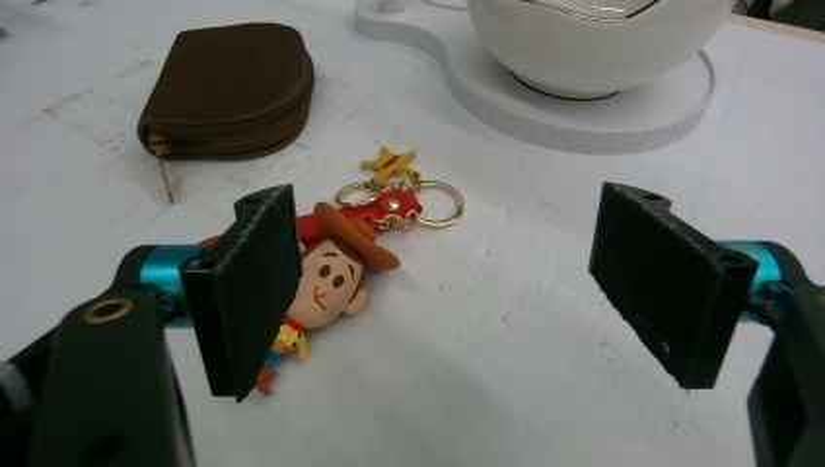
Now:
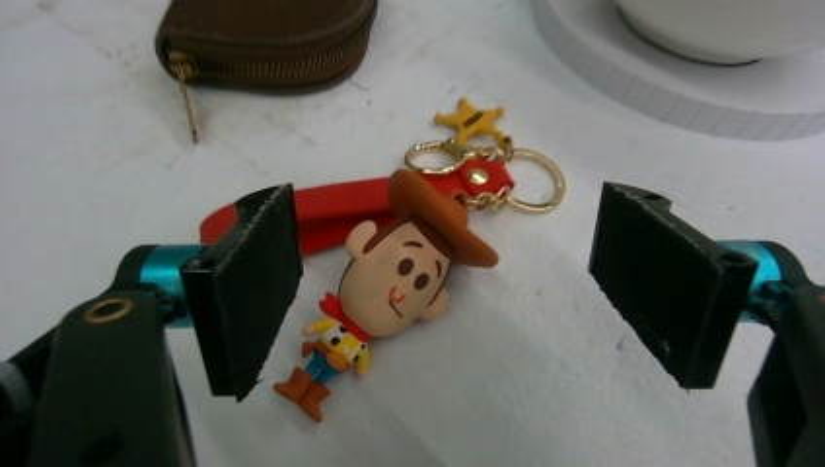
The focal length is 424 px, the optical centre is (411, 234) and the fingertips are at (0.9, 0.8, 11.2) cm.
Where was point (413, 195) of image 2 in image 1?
[328, 219]
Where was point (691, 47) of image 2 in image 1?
[559, 88]
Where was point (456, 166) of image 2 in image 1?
[375, 198]
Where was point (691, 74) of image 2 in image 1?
[560, 109]
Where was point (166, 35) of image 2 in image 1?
[145, 124]
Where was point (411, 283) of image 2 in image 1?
[330, 282]
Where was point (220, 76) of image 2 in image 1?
[190, 150]
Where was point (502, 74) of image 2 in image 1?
[418, 125]
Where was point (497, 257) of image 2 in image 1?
[398, 261]
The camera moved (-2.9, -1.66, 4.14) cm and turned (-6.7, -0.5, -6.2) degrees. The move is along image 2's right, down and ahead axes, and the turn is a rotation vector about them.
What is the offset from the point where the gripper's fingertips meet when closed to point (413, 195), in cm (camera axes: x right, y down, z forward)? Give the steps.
Same point in image 1: (328, 219)
Lens distortion: small
Corrected for the turn = (328, 219) rotated by (6.7, 0.5, 6.2) degrees = (336, 160)
Parallax in x = 336 - 413 = -77 px
Pixels from centre = 336 - 411 = -75 px
Depth = (focal length · move right - pixels from centre · move ahead) / parallax = (424 · (-2.9) - (-75) · 4.14) / (-77) = (-1229.6 - (-310.5)) / (-77) = -919.1 / (-77) = 11.9 cm
Right of the camera = (x - centre x) · depth / focal length = (413 - 411) · 11.9 / 424 = 0.1 cm
Down from the camera = (y - centre y) · depth / focal length = (195 - 234) · 11.9 / 424 = -1.1 cm
From the fingertips = (right, down, depth) - fingertips = (0.1, -1.1, 11.9) - (0.9, 0.8, 11.2) = (-0.8, -1.9, 0.7) cm
Would closing now pinch that exact spot? maybe
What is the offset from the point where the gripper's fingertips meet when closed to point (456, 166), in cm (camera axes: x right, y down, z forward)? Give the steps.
Same point in image 1: (375, 198)
Lens distortion: small
Corrected for the turn = (375, 198) rotated by (6.7, 0.5, 6.2) degrees = (385, 144)
Parallax in x = 385 - 456 = -71 px
Pixels from centre = 385 - 411 = -26 px
Depth = (focal length · move right - pixels from centre · move ahead) / parallax = (424 · (-2.9) - (-26) · 4.14) / (-71) = (-1229.6 - (-107.64)) / (-71) = -1121.96 / (-71) = 15.8 cm
Right of the camera = (x - centre x) · depth / focal length = (456 - 411) · 15.8 / 424 = 1.7 cm
Down from the camera = (y - centre y) · depth / focal length = (166 - 234) · 15.8 / 424 = -2.5 cm
From the fingertips = (right, down, depth) - fingertips = (1.7, -2.5, 15.8) - (0.9, 0.8, 11.2) = (0.8, -3.3, 4.6) cm
Would closing now pinch that exact spot? no
